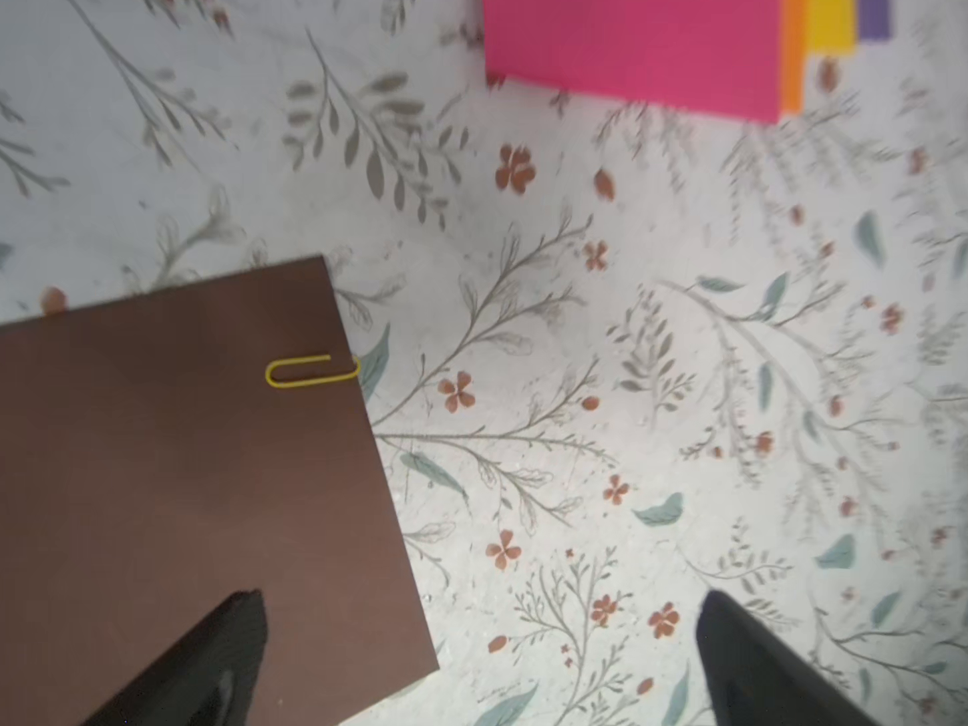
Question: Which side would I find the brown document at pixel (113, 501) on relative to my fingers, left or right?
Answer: left

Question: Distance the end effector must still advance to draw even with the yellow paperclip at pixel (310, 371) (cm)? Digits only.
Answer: 6.8

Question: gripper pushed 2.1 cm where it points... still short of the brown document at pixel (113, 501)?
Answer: Yes

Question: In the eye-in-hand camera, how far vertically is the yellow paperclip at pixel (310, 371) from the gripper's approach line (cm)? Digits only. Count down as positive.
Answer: -1.8

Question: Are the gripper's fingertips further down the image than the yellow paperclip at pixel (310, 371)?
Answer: Yes

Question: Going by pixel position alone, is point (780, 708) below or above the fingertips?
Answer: Below

